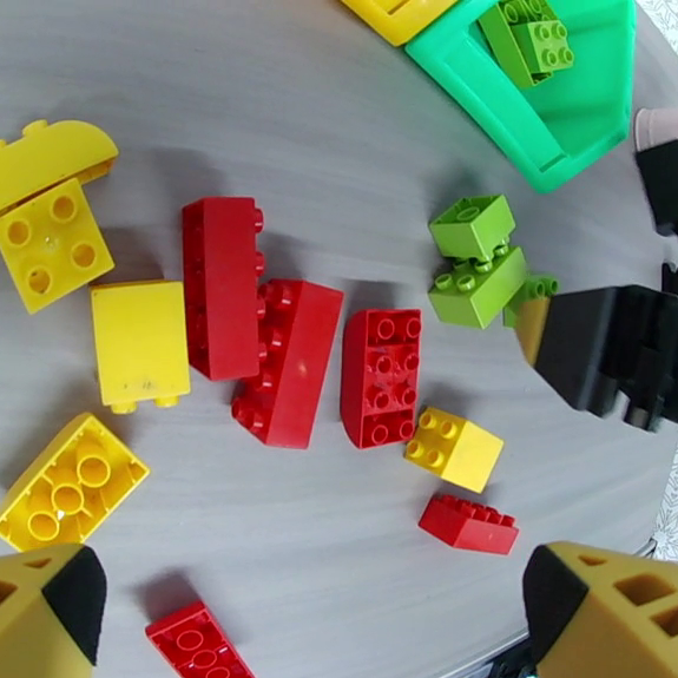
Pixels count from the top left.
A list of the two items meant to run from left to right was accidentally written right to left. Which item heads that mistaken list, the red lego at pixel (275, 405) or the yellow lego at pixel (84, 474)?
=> the red lego
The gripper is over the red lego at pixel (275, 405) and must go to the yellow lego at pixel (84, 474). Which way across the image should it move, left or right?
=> left
